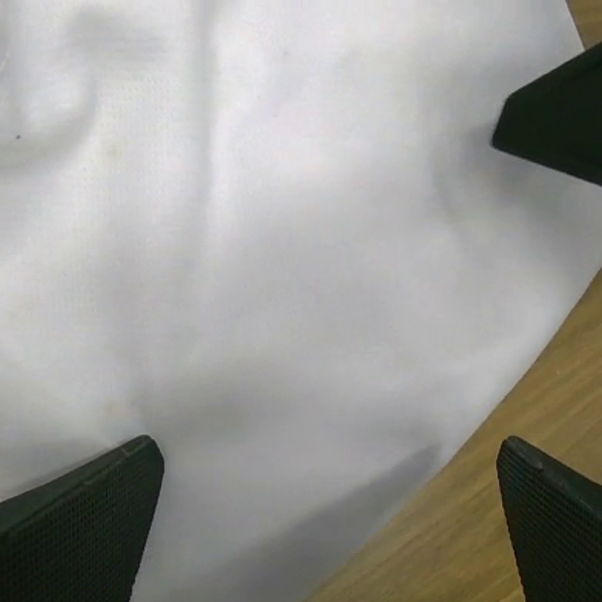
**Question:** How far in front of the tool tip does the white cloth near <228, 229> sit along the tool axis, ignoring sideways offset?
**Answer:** About 3.9cm

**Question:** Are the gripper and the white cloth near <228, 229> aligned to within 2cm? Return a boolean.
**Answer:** False

